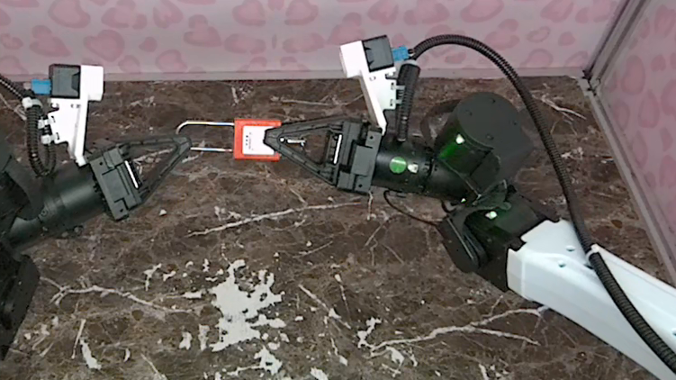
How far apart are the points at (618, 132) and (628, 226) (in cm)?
23.9
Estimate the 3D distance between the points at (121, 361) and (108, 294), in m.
0.102
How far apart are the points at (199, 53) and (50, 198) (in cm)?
68.0
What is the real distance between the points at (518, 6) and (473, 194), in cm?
68.3
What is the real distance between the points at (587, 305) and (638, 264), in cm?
54.9
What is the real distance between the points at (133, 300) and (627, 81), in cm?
93.5
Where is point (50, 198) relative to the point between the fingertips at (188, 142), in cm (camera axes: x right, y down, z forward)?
-11.6, 4.8, -6.4
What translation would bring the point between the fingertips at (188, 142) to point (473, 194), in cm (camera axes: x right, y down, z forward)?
25.5, 4.4, -6.5
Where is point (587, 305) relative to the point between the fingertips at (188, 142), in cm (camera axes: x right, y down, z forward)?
32.4, 12.6, -12.6
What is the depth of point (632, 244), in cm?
100.6
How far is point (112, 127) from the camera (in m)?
1.160
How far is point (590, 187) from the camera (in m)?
1.075
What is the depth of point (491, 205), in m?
0.605
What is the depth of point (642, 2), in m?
1.112
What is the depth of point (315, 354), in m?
0.901
